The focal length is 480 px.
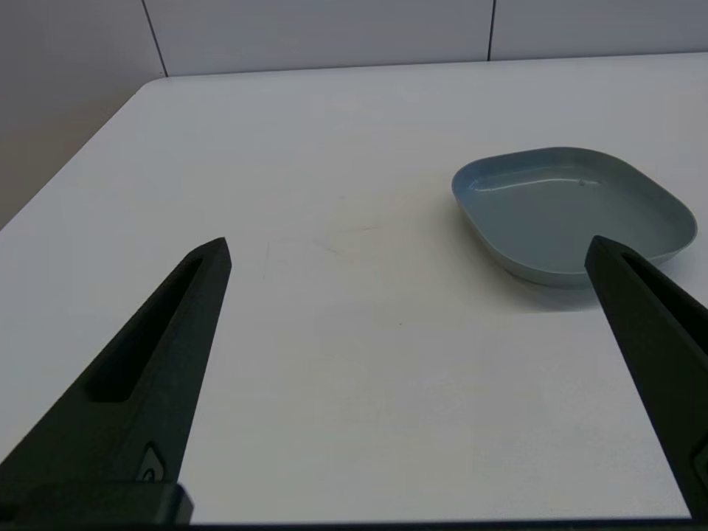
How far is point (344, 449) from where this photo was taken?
0.690ft

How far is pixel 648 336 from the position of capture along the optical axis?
91 millimetres

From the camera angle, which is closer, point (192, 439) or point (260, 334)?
point (192, 439)

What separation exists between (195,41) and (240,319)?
451 millimetres

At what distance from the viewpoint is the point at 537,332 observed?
25.1cm

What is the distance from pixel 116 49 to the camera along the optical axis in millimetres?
596

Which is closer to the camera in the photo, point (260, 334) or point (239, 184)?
point (260, 334)

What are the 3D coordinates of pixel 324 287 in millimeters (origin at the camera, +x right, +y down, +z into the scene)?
(-18, 14, 292)

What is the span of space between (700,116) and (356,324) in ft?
1.328

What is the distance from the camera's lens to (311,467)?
0.675ft

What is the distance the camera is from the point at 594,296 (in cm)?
26.7

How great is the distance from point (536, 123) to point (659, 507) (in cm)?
35.7

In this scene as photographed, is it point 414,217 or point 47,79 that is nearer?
point 414,217

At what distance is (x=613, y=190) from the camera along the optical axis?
333 mm

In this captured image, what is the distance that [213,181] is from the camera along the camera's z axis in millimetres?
404

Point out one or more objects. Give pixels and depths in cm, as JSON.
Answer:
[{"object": "dish", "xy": [667, 221], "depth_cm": 28.9}]

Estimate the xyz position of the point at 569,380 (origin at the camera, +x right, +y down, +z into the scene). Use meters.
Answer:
(0.106, 0.056, 0.226)

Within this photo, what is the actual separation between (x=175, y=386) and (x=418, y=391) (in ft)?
0.534
